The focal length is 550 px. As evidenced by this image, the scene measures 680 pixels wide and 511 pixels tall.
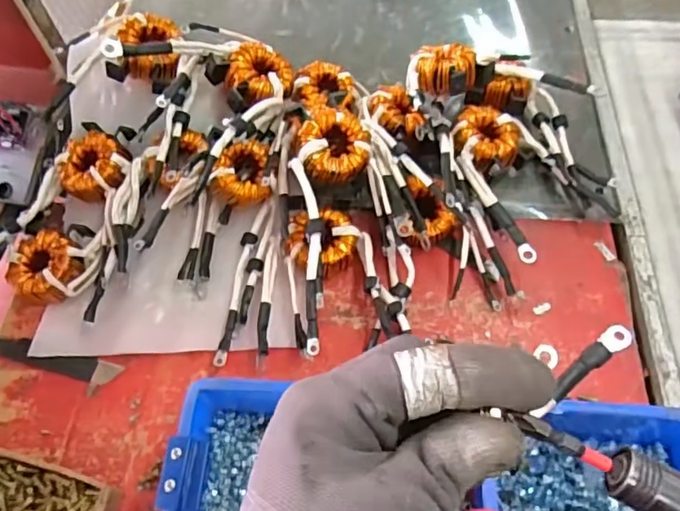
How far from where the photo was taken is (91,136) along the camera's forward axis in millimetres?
652

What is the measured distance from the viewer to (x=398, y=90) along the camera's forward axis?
68.7 cm

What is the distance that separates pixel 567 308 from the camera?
0.61 m

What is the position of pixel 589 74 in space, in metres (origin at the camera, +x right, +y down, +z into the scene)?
(0.350, -0.254, 0.772)

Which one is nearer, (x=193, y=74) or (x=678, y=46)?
(x=193, y=74)

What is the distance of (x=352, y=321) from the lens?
0.61 m

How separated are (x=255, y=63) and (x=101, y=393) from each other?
0.41 m

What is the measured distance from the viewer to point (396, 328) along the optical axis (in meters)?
0.56

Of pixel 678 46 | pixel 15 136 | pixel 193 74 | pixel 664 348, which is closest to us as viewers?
pixel 664 348

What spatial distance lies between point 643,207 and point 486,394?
1.896ft

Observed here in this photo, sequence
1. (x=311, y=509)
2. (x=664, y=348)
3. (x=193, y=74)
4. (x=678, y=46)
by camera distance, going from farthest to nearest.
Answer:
(x=678, y=46) > (x=193, y=74) > (x=664, y=348) > (x=311, y=509)

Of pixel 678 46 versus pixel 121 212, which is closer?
pixel 121 212

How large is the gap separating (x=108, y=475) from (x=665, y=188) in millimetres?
705

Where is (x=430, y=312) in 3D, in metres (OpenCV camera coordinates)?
(0.101, 0.063, 0.612)

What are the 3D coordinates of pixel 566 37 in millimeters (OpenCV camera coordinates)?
(334, -321, 812)

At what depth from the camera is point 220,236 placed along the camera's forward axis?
2.143 feet

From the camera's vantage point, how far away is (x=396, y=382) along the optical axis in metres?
0.18

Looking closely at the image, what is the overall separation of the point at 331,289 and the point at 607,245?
0.33 meters

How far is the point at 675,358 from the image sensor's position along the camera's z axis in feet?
1.85

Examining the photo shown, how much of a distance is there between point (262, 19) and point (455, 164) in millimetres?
425

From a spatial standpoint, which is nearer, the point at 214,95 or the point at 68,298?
the point at 68,298

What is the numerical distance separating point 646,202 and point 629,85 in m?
0.20

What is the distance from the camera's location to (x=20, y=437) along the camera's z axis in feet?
1.85
